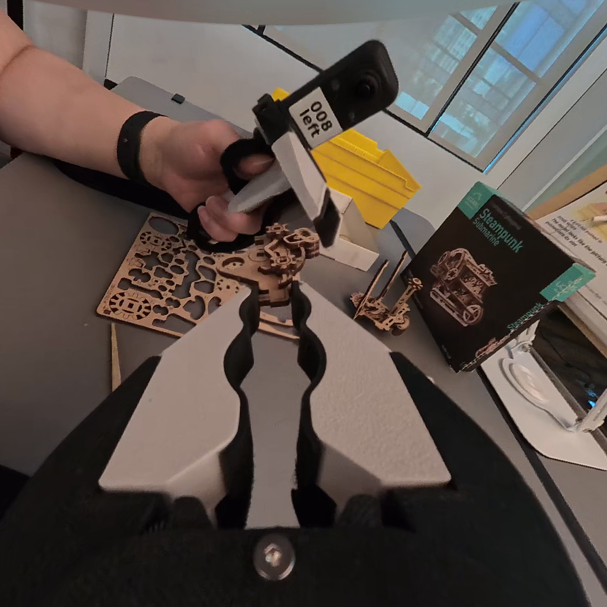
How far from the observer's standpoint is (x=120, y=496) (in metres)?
0.059

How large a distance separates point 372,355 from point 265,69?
3.011m

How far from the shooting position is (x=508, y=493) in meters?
0.063

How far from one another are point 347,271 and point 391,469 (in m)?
0.449

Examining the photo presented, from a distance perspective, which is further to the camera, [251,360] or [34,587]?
[251,360]

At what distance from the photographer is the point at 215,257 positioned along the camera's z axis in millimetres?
367

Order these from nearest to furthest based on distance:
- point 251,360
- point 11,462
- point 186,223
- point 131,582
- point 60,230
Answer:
point 131,582
point 251,360
point 11,462
point 60,230
point 186,223

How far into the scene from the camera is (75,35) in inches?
83.54

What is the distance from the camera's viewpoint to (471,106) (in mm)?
3036

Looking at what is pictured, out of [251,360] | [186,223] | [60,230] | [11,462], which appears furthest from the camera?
[186,223]

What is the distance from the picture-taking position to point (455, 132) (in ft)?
10.331

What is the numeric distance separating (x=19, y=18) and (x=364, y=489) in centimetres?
105.2

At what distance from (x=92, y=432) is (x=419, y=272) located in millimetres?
533

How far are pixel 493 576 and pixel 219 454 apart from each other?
0.049 m

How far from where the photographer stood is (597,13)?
9.061 ft

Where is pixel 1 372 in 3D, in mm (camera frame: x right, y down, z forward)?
(-176, 41, 187)

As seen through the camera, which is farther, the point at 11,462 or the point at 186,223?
the point at 186,223

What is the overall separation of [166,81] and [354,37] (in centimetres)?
138.7

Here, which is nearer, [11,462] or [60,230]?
[11,462]

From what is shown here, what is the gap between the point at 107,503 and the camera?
5.7 centimetres

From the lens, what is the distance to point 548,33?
279.3 centimetres

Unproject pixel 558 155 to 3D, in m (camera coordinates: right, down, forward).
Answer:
(2.101, -1.213, 3.065)

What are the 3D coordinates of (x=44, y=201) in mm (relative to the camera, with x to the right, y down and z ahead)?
(-238, -92, 304)
